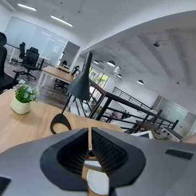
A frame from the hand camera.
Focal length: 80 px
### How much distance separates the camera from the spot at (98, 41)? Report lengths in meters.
2.4

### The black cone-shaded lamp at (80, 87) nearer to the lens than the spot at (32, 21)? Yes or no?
yes

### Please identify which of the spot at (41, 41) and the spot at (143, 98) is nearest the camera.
spot at (41, 41)

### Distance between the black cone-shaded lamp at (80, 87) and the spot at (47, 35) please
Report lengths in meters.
5.2

